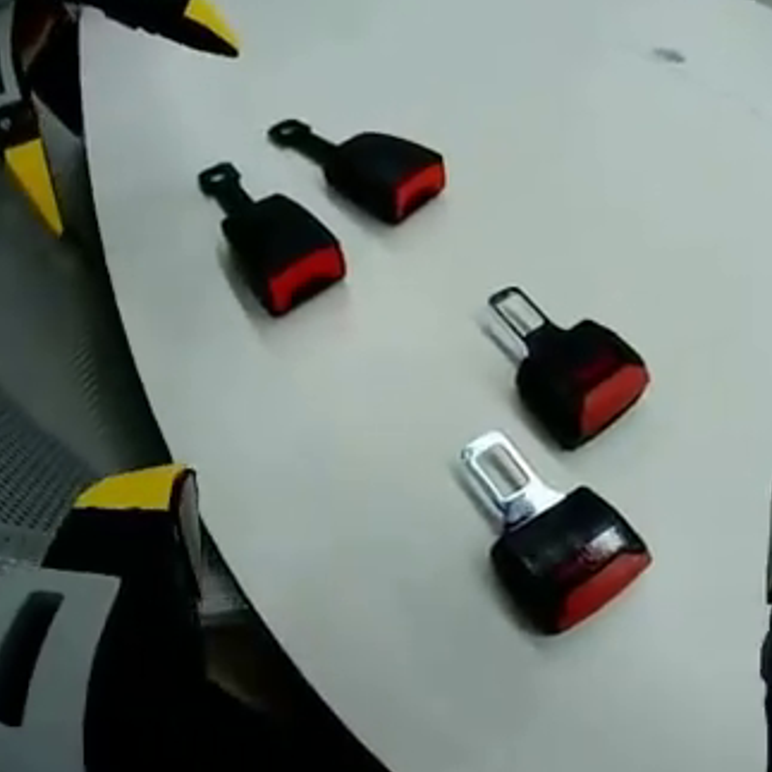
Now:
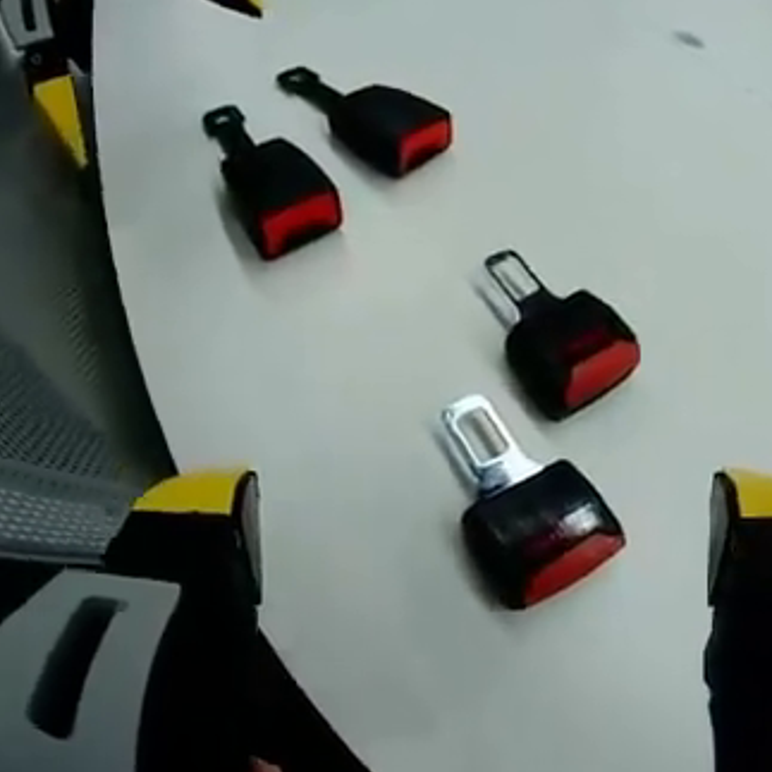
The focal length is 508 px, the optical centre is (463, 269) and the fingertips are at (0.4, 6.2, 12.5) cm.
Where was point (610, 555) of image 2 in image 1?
[637, 574]
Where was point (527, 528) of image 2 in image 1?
[556, 556]
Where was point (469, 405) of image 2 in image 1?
[487, 442]
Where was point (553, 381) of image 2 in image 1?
[566, 410]
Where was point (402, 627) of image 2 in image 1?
[440, 664]
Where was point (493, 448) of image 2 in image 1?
[514, 481]
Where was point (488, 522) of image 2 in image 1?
[518, 553]
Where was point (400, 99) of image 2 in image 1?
[392, 144]
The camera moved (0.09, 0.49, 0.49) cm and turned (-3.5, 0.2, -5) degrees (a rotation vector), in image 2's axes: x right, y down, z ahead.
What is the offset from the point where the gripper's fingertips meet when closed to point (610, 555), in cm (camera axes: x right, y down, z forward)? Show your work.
Same point in image 1: (637, 574)
Lens distortion: too large to triangulate
Depth ≈ 17.1 cm
Right of the camera ≈ 5.8 cm
Down from the camera ≈ 11.3 cm
Offset = (right, down, depth) − fingertips = (5.8, 11.3, 17.1) − (0.4, 6.2, 12.5) = (5.4, 5.1, 4.6) cm
Between the fingers? no
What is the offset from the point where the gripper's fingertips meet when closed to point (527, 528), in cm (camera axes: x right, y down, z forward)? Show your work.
Same point in image 1: (556, 556)
Lens distortion: too large to triangulate
Depth ≈ 16.7 cm
Right of the camera ≈ 2.3 cm
Down from the camera ≈ 9.4 cm
Offset = (right, down, depth) − fingertips = (2.3, 9.4, 16.7) − (0.4, 6.2, 12.5) = (1.9, 3.2, 4.2) cm
Between the fingers? no
